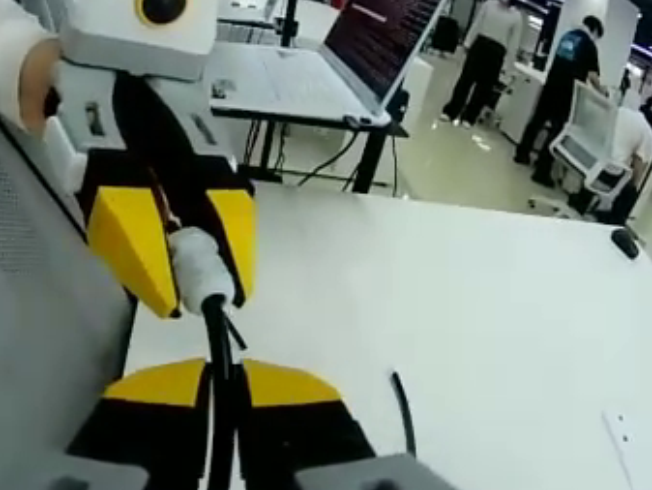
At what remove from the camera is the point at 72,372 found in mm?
272

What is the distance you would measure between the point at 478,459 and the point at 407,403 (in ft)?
0.33

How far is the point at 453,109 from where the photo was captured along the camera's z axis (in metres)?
3.91

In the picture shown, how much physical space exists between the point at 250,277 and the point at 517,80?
14.275 feet

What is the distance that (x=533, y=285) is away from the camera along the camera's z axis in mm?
602

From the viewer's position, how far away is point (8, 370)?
0.21 meters

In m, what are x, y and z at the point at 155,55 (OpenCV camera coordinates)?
(-0.082, -0.094, 0.173)

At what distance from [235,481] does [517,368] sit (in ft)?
1.15

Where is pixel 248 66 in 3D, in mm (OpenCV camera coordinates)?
(-119, -290, 611)

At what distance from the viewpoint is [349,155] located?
7.038ft

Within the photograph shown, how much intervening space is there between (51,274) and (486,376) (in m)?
0.45

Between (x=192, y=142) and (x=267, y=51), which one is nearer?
(x=192, y=142)

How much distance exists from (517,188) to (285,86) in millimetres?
2877

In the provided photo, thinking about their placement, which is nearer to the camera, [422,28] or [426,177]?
[422,28]

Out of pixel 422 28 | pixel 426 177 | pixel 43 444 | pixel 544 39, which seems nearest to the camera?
pixel 43 444

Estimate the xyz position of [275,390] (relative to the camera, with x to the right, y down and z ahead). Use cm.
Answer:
(-1.1, 3.8, 10.0)

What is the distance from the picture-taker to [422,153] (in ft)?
9.72

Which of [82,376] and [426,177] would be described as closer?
[82,376]

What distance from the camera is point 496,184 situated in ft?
9.51

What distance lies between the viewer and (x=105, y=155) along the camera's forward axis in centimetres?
13.5

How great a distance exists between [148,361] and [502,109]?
175.31 inches

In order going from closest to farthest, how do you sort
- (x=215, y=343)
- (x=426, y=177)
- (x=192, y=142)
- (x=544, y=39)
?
1. (x=215, y=343)
2. (x=192, y=142)
3. (x=426, y=177)
4. (x=544, y=39)

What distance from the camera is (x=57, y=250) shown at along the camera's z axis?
27.8 centimetres
